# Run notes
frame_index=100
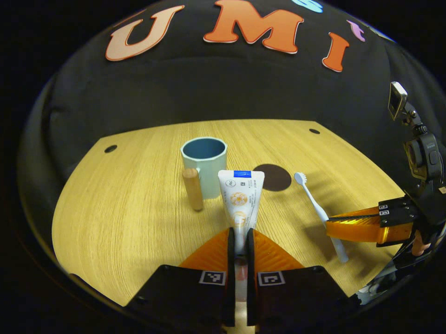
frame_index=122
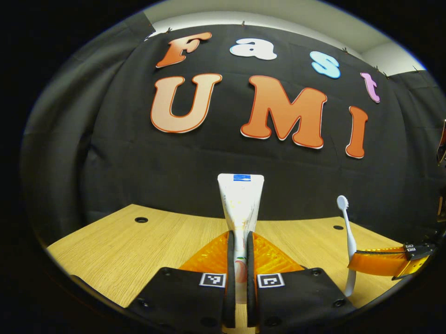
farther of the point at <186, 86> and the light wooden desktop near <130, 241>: point at <186, 86>
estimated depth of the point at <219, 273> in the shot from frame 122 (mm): 64
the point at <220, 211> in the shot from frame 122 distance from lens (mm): 693
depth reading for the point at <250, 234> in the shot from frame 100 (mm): 122
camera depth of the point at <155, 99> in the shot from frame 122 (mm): 621
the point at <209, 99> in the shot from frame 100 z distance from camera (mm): 583
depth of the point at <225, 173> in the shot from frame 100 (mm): 156
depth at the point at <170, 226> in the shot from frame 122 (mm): 554
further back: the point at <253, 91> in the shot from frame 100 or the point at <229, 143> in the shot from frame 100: point at <253, 91> in the shot from frame 100
